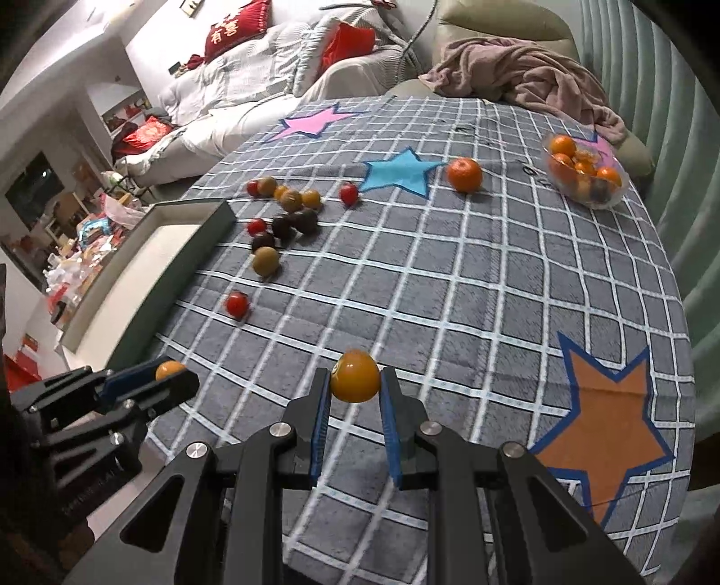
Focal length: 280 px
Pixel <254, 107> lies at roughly 111.2 centimeters from the camera.
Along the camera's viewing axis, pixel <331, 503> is 13.5 centimeters out.
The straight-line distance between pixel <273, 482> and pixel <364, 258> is 20.1 centimeters.
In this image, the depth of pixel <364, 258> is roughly 23.6 centimeters.
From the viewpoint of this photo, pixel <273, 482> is 5.6 centimeters away.
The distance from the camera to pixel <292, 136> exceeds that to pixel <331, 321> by 25.8 centimeters.
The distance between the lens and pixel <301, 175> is 33.8 centimeters.
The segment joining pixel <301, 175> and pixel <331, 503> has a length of 36.2 centimeters.
